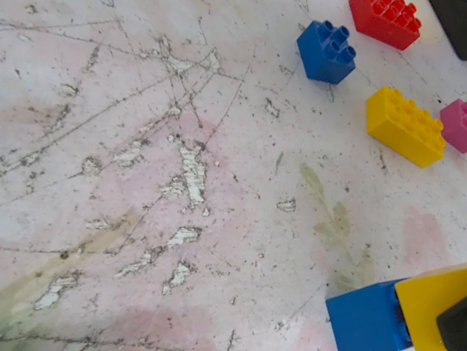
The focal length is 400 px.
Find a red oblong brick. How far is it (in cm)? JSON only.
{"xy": [384, 15], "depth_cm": 34.3}
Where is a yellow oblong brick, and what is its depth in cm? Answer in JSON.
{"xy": [404, 127], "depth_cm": 29.9}
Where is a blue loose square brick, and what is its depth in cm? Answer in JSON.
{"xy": [327, 52], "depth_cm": 27.6}
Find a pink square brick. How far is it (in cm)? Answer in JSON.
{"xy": [464, 125], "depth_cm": 35.4}
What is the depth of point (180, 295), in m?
0.18
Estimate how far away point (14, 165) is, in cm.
16.6
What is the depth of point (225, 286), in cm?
19.9
